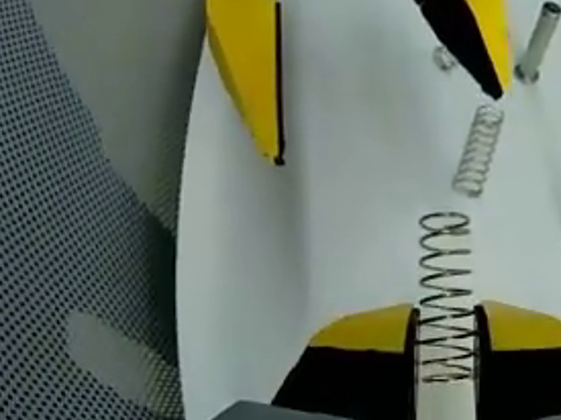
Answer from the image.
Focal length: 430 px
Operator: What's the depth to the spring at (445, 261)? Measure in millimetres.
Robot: 192
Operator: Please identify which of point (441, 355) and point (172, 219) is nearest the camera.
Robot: point (441, 355)
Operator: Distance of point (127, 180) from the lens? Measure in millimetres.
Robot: 242
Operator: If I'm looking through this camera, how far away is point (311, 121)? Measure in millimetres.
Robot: 238
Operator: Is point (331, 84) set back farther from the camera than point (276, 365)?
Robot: Yes.
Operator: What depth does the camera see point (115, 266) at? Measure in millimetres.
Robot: 219
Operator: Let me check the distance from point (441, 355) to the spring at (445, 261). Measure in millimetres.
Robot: 88
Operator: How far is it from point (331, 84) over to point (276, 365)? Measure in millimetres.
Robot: 158
